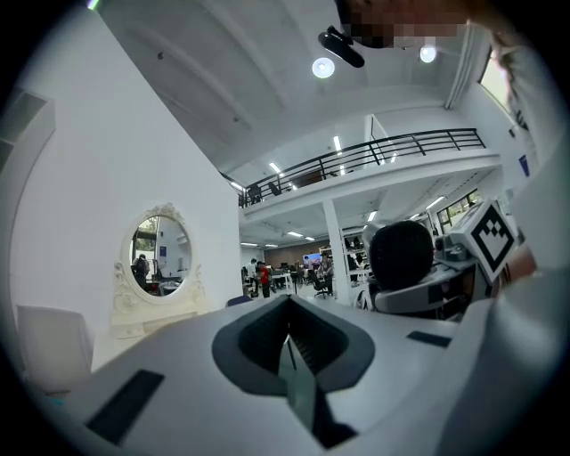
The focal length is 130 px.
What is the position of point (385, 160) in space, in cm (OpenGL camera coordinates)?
(250.7, 169.5, -272.3)

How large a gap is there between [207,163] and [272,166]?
447.7cm

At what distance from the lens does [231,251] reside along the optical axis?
134.5 cm

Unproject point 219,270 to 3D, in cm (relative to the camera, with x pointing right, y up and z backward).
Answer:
(-61.2, -39.4, -114.7)

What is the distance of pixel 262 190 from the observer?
162.80 inches

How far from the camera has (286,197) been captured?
329.6 cm

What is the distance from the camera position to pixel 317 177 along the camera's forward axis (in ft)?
10.399

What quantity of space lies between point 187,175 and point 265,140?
13.598ft

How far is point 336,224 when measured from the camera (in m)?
2.703

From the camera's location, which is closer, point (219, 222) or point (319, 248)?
point (219, 222)

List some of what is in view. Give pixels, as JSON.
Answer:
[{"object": "oval mirror", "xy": [160, 254]}]

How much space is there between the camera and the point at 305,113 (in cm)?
339.6

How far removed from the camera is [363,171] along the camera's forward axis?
2482mm

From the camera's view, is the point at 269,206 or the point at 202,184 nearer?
the point at 202,184

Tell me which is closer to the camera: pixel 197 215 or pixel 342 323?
pixel 342 323

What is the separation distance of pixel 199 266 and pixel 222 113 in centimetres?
467.1

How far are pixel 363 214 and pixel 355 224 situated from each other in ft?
2.776

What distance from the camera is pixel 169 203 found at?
80.2cm
